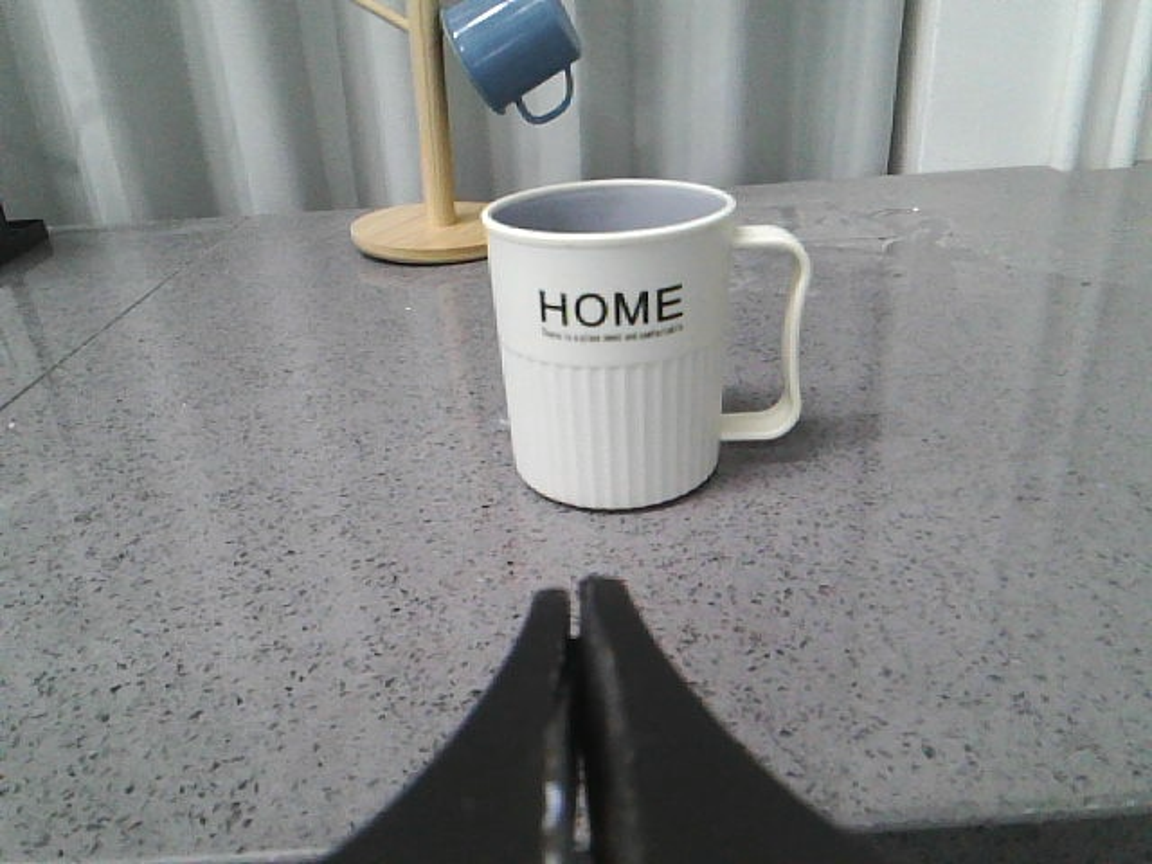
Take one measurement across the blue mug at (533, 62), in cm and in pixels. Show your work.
Real size ≈ 7.1 cm
Edges: (461, 62), (573, 62)
Size in the image = 573 - 461 = 112 px
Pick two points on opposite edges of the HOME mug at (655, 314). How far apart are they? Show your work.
Real size ≈ 11.6 cm
Edges: (638, 180), (679, 496)
Size in the image = sqrt((679 - 638)^2 + (496 - 180)^2) = 319 px
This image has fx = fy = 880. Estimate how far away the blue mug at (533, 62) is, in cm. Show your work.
Distance = focal length * real size / size in the image = 880 * 7.1 / 112 = 55.8 cm
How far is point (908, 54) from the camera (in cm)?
74.5
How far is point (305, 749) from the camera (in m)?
0.212
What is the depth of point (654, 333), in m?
0.272
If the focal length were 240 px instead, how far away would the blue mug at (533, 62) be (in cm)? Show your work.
Distance = focal length * real size / size in the image = 240 * 7.1 / 112 = 15.2 cm
